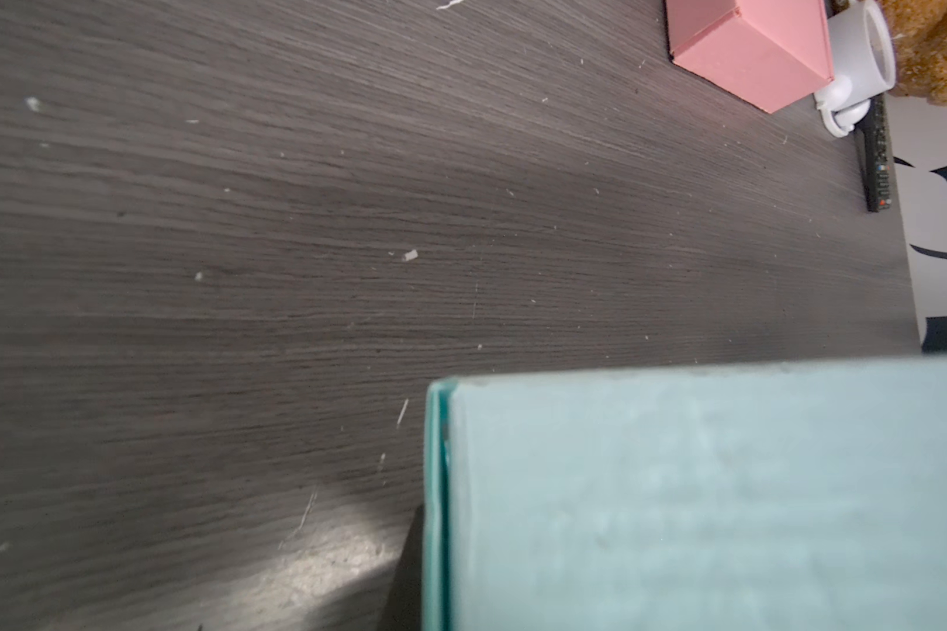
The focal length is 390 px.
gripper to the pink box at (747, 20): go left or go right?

right

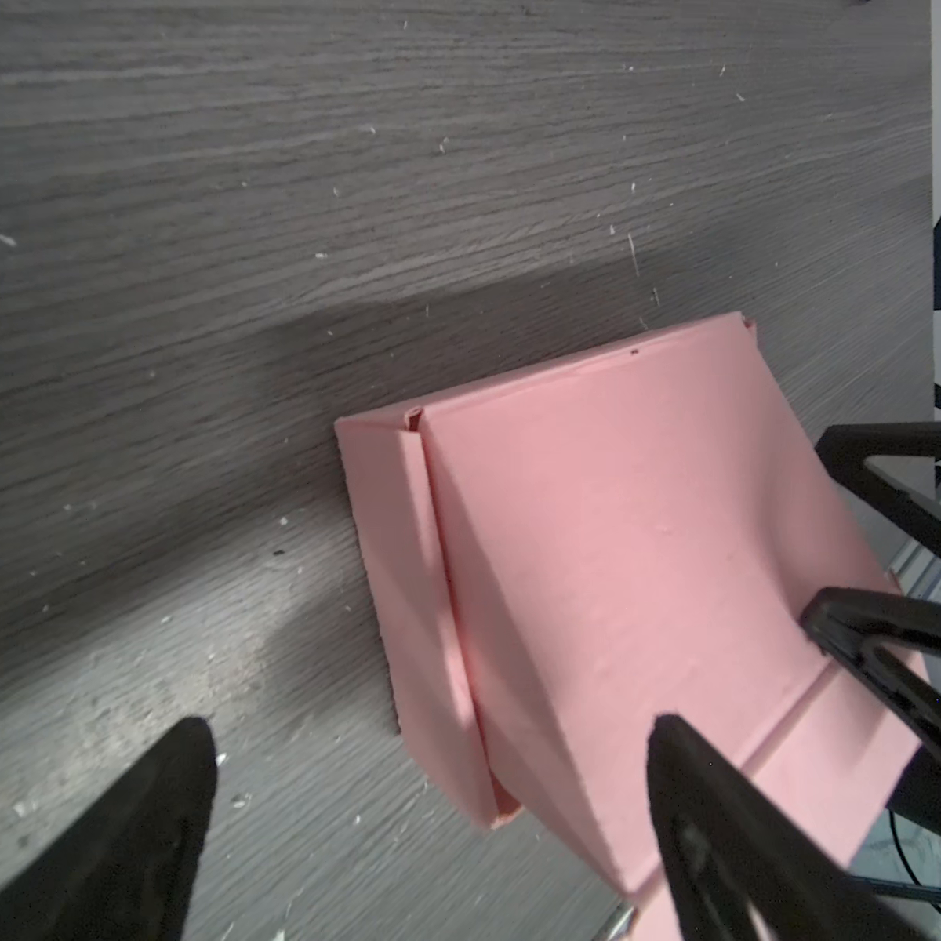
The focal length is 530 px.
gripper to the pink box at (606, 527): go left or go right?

right

